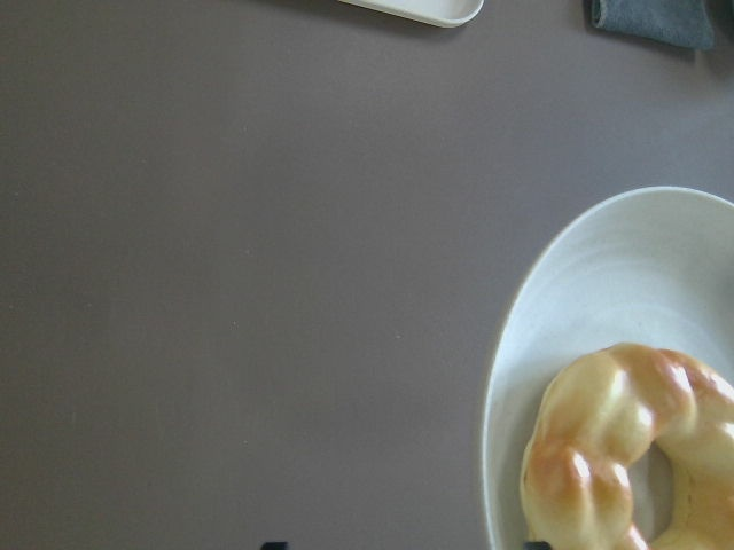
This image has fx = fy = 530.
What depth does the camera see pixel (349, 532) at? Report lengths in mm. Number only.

323

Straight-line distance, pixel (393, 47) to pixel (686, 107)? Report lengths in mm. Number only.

273

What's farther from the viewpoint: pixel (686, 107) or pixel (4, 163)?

pixel (686, 107)

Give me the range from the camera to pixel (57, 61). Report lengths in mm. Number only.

295

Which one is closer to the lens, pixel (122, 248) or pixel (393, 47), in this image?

pixel (122, 248)

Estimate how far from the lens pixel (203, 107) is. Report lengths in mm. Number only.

320

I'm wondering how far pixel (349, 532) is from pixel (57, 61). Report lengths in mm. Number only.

320

